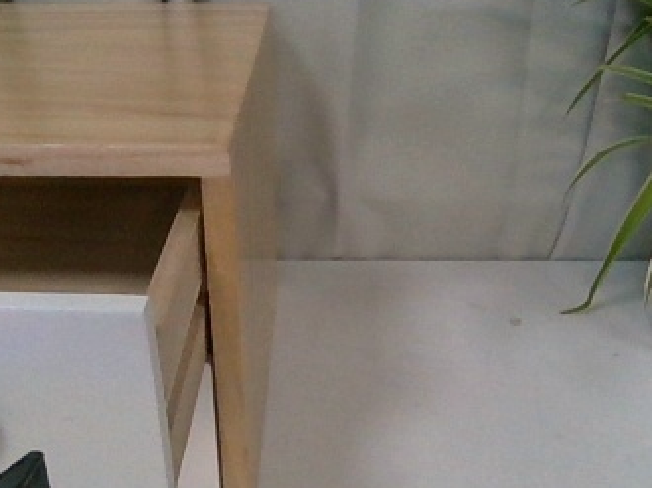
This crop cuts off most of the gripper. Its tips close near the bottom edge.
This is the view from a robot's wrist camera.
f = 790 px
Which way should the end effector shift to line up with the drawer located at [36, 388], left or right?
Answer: left
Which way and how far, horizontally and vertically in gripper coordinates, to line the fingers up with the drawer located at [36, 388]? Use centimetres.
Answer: 8.3 to the left; 6.7 down
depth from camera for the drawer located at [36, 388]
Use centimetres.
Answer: 22.7
